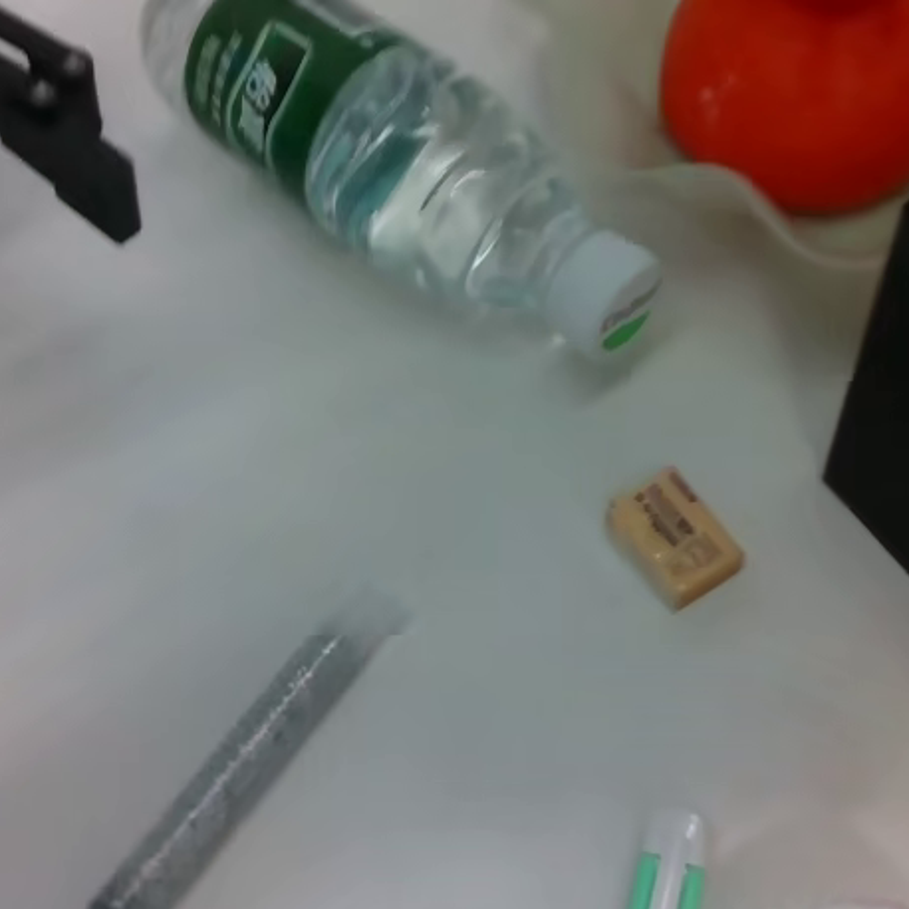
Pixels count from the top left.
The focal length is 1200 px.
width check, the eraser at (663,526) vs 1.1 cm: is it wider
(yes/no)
Yes

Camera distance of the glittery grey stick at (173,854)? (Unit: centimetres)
28.2 cm

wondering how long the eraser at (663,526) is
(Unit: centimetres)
3.3 cm

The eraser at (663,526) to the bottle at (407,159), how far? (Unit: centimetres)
12.1 cm

